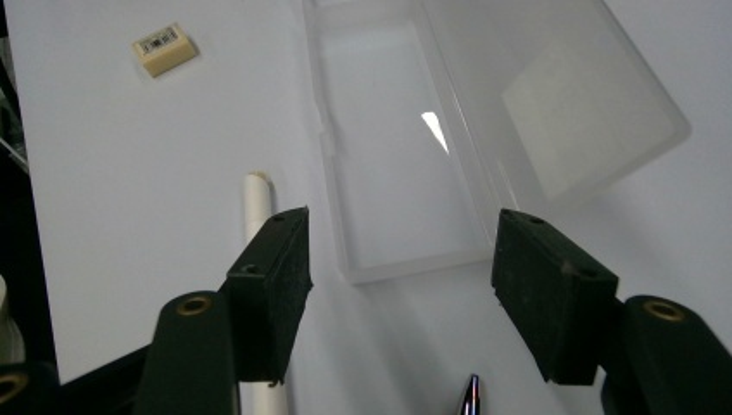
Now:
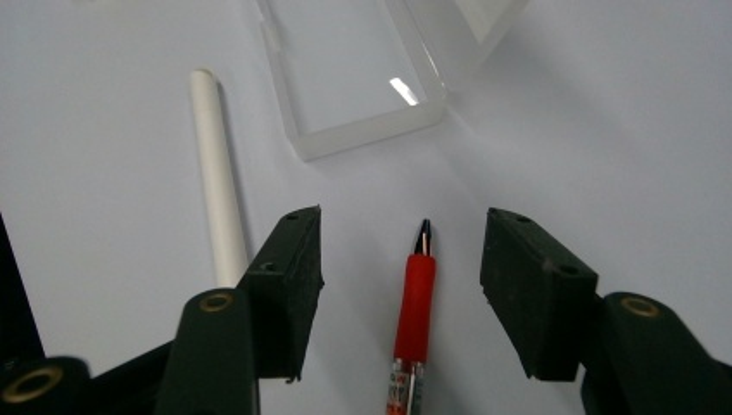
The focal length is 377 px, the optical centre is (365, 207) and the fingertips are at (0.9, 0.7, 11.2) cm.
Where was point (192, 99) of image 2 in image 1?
[244, 206]
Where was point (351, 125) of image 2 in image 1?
[404, 262]
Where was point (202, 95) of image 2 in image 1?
[255, 203]
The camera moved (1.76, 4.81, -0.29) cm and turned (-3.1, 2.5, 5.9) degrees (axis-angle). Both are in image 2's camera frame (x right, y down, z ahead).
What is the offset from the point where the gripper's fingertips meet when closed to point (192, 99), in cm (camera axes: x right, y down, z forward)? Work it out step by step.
Match in image 1: (244, 206)
Lens distortion: small
Without the rotation = (244, 206) rotated by (3.1, -2.5, -5.9) degrees = (225, 199)
Shift in y = 199 - 99 = 100 px
Pixels from centre = 199 - 207 = -8 px
Depth = (focal length * move down - pixels from centre * move ahead) / shift = (377 * 4.81 - (-8) * (-0.29)) / 100 = (1813.37 - 2.32) / 100 = 1811.05 / 100 = 18.1 cm
Right of the camera = (x - centre x) * depth / focal length = (192 - 365) * 18.1 / 377 = -8.3 cm
Down from the camera = (y - centre y) * depth / focal length = (99 - 207) * 18.1 / 377 = -5.2 cm
Offset = (right, down, depth) - fingertips = (-8.3, -5.2, 18.1) - (0.9, 0.7, 11.2) = (-9.2, -5.9, 6.9) cm
Between the fingers? no
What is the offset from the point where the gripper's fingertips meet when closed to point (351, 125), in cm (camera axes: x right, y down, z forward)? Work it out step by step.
Match in image 1: (404, 262)
Lens distortion: small
Without the rotation = (404, 262) rotated by (3.1, -2.5, -5.9) degrees = (392, 238)
Shift in y = 238 - 125 = 113 px
Pixels from centre = 238 - 207 = 31 px
Depth = (focal length * move down - pixels from centre * move ahead) / shift = (377 * 4.81 - 31 * (-0.29)) / 113 = (1813.37 - (-8.99)) / 113 = 1822.36 / 113 = 16.1 cm
Right of the camera = (x - centre x) * depth / focal length = (351 - 365) * 16.1 / 377 = -0.6 cm
Down from the camera = (y - centre y) * depth / focal length = (125 - 207) * 16.1 / 377 = -3.5 cm
Offset = (right, down, depth) - fingertips = (-0.6, -3.5, 16.1) - (0.9, 0.7, 11.2) = (-1.5, -4.2, 4.9) cm
Between the fingers? no
